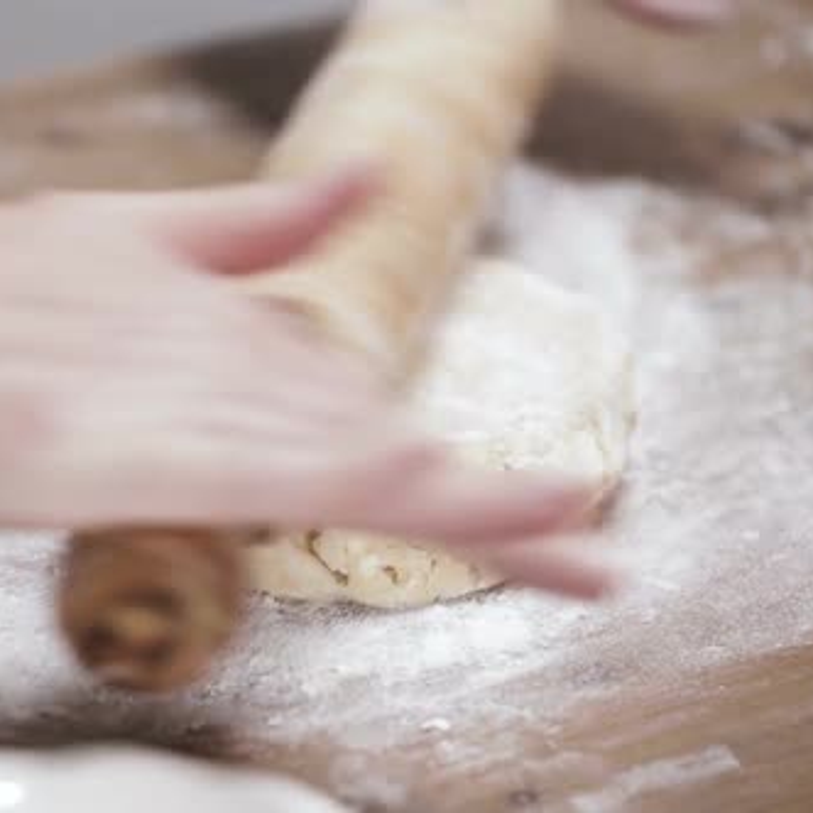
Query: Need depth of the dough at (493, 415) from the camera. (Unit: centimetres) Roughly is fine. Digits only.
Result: 55
